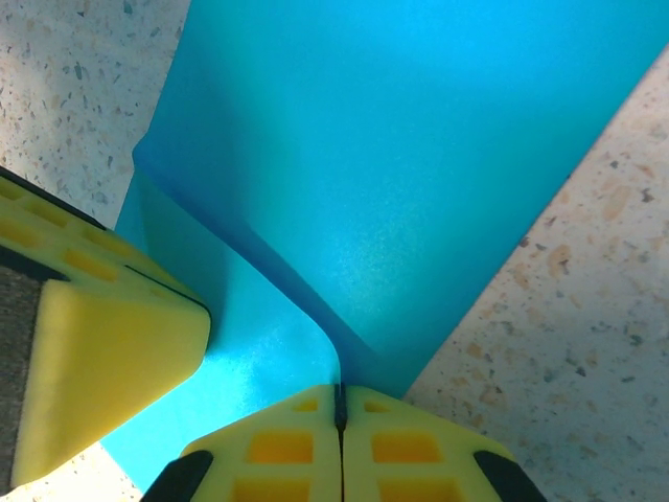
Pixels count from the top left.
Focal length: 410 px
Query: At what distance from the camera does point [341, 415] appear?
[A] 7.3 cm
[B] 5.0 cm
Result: [A]
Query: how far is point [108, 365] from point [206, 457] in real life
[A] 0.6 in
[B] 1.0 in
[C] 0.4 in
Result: [B]
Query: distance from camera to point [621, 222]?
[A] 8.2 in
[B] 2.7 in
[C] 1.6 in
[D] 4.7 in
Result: [B]
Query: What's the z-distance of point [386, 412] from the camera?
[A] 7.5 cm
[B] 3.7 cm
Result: [A]
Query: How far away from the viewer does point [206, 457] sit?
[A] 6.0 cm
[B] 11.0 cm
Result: [A]
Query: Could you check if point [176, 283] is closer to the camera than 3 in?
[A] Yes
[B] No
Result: [B]
